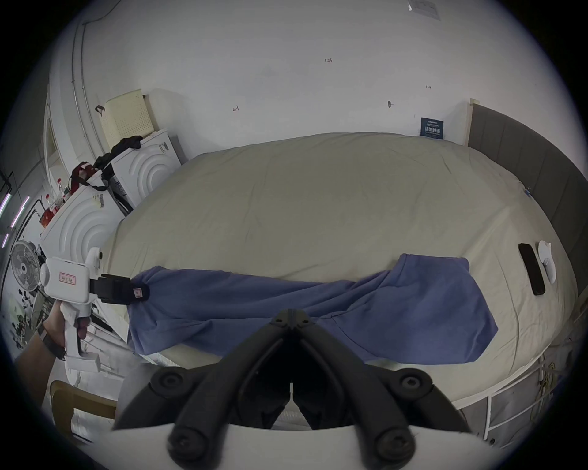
Of the surface at (329, 274) and the surface at (195, 162), which is a longer way from the camera?
surface at (195, 162)
What's farther from the viewpoint: the surface at (221, 288) or the surface at (242, 100)?
surface at (242, 100)
Tell me the distance between the camera and the surface at (267, 121). Report lengths in cm. Leave out the unit.
98
If I drew a straight line from the surface at (267, 121) to the surface at (248, 352), how long would it be (cm)? Leave out the unit.
122
Check: the surface at (248, 352) nearer than 11 cm to camera? (Y/N)
Y
I want to know how far the surface at (318, 128) is from the camera. Report lengths in cm. Leave out the unit.
96
